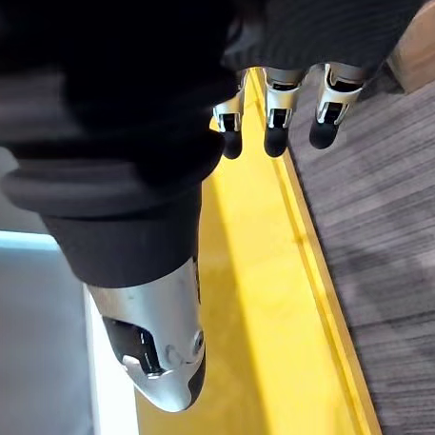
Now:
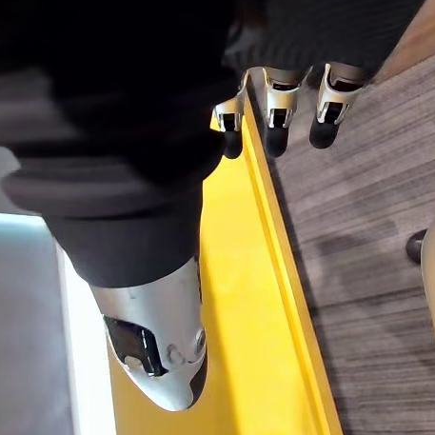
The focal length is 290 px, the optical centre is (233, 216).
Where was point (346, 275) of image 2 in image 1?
[384, 292]
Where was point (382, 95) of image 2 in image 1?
[413, 104]
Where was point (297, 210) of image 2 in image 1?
[326, 224]
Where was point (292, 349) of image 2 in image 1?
[334, 374]
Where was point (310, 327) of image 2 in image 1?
[351, 346]
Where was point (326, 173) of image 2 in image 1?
[357, 185]
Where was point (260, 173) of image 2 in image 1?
[291, 187]
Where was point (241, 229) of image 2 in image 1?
[273, 244]
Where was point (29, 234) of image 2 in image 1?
[52, 253]
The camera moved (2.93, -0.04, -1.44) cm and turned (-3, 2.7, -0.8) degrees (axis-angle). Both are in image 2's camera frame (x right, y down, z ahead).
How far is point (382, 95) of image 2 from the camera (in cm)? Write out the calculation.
In image 1: (413, 104)
Lens distortion: small
Corrected for the turn = (413, 104) rotated by (3, -2.7, 0.8) degrees = (400, 92)
Shift in x = 400 - 382 = 18 px
Pixels from centre = 400 - 233 = 167 px
Depth = (focal length × move right - pixels from centre × move ahead) / shift = (290 × 2.93 - 167 × (-1.44)) / 18 = (849.7 - (-240.48)) / 18 = 1090.18 / 18 = 60.6 cm
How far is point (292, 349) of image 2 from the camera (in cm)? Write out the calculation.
In image 1: (334, 374)
Lens distortion: small
Corrected for the turn = (334, 374) rotated by (3, -2.7, 0.8) degrees = (314, 354)
Shift in x = 314 - 292 = 22 px
Pixels from centre = 314 - 233 = 81 px
Depth = (focal length × move right - pixels from centre × move ahead) / shift = (290 × 2.93 - 81 × (-1.44)) / 22 = (849.7 - (-116.64)) / 22 = 966.34 / 22 = 43.9 cm
